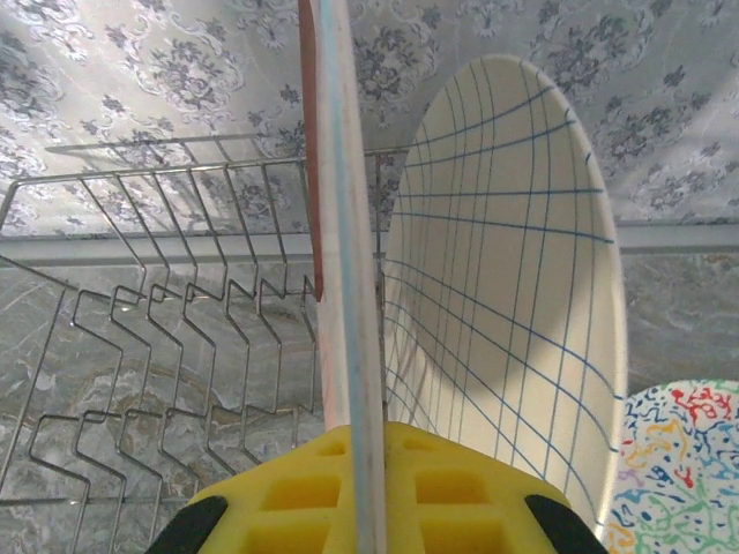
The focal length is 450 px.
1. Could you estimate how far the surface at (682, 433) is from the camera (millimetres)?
308
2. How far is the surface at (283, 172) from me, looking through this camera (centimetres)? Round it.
35
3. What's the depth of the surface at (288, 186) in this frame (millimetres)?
361
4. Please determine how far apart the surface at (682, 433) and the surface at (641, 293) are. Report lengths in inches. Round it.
4
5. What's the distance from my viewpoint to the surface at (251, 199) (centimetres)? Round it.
38
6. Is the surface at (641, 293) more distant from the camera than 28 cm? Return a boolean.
True
